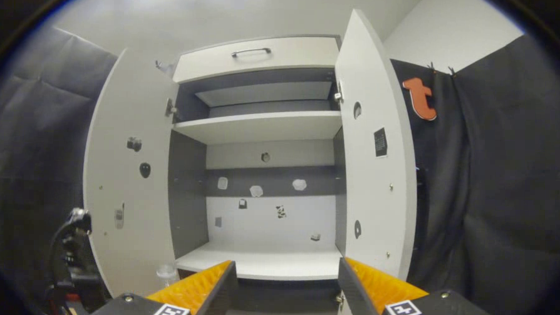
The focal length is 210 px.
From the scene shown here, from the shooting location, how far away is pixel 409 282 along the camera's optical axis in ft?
2.23

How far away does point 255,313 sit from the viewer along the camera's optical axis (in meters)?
0.47

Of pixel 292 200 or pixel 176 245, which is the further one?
pixel 292 200

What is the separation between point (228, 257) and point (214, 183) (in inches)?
13.30

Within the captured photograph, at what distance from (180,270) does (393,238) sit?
58.0 centimetres

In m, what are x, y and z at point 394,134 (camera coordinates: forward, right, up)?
(0.218, 0.141, 0.035)

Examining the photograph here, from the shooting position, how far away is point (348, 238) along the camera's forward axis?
1.378 feet

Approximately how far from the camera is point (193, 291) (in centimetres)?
8.3

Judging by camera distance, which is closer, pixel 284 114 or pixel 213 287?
pixel 213 287

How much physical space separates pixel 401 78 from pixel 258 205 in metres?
1.02

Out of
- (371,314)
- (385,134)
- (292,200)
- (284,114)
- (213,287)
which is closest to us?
(371,314)

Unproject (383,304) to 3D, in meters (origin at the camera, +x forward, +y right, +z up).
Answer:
(0.065, 0.053, -0.083)

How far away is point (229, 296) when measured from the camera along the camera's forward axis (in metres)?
0.10

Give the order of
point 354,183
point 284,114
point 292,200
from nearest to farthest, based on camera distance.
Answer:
point 354,183, point 284,114, point 292,200

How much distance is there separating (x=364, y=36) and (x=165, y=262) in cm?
71.9

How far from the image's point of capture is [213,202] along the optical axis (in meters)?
0.76

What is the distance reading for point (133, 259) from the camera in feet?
0.94

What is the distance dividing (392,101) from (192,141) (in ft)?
2.06

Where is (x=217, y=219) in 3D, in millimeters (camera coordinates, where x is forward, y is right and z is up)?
(745, -254, -278)

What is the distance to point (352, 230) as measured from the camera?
39.8 cm

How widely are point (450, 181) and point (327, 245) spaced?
73.7 cm

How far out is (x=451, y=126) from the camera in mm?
795

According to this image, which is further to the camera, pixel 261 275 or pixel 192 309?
pixel 261 275
